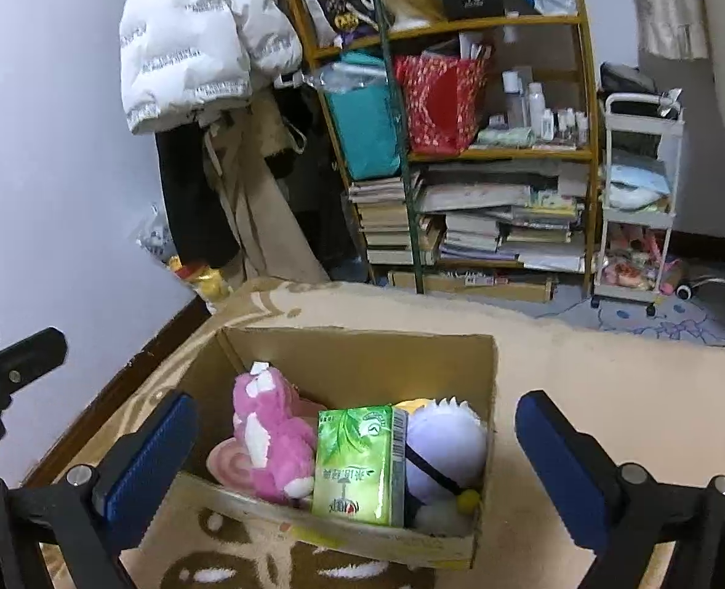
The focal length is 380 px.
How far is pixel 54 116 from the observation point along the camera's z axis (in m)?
0.756

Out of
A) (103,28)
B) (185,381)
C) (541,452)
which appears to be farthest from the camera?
(103,28)

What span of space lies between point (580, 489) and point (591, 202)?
0.957 metres

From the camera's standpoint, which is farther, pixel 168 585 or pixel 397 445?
pixel 168 585

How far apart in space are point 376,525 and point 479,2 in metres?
0.928

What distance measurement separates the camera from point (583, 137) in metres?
0.756

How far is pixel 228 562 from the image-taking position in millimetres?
253

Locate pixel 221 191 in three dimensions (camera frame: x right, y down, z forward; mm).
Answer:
(-402, -291, 1002)

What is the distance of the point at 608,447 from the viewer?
26.3 centimetres

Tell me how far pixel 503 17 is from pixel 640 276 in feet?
2.509

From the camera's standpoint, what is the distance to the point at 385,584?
0.225 meters

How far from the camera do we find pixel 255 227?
3.660 ft

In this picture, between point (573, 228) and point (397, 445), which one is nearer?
point (397, 445)

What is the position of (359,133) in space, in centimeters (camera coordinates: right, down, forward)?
(-0.8, -40.3, 89.2)

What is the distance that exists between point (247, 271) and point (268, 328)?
2.965ft

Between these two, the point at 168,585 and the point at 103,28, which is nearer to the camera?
the point at 168,585

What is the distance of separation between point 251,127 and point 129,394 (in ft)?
3.179

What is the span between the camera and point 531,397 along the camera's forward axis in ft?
0.327

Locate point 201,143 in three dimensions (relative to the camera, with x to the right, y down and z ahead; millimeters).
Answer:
(-436, -409, 906)

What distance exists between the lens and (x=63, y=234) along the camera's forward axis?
34.25 inches

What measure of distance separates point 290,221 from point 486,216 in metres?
0.562

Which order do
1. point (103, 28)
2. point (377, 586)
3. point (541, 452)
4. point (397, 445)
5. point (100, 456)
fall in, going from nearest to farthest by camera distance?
point (541, 452)
point (397, 445)
point (377, 586)
point (100, 456)
point (103, 28)

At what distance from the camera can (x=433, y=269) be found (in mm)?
1138
